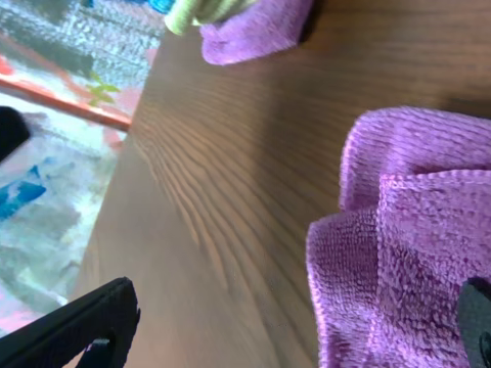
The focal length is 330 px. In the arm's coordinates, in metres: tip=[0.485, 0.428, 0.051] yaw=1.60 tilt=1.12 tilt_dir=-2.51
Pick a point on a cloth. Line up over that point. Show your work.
Cloth: at (481, 198)
Going straight down, the gripper lands at: (340, 306)
Error right in the image ≈ 0.048 m
Error up in the image ≈ 0.025 m
Image right, in the arm's axes = (cos(yaw), sin(yaw)) = (cos(1.60), sin(1.60)) = (-0.029, 1.000)
Image up, in the arm's axes = (-sin(yaw), cos(yaw)) = (-1.000, -0.029)
Move = error right * image right + error up * image up = 0.048 * (-0.029, 1.000) + 0.025 * (-1.000, -0.029) = (-0.026, 0.047) m
New position = tip + move = (0.485, 0.428) + (-0.026, 0.047) = (0.459, 0.475) m
Length of the move = sqrt((-0.026)^2 + 0.047^2) = 0.054 m
Already lined up (within 0.02 m)? 0.054 >= 0.02, so no
